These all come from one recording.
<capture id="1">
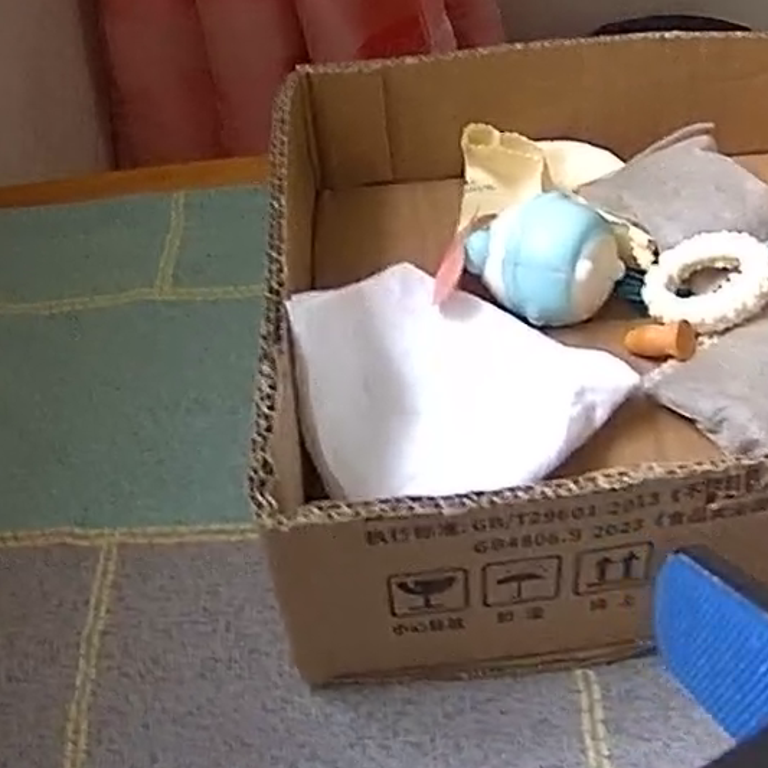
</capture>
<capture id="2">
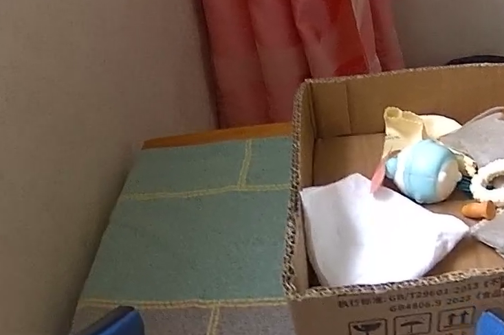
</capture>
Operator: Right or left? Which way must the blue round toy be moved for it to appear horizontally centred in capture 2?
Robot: left
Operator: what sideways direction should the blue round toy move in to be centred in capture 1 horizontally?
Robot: left
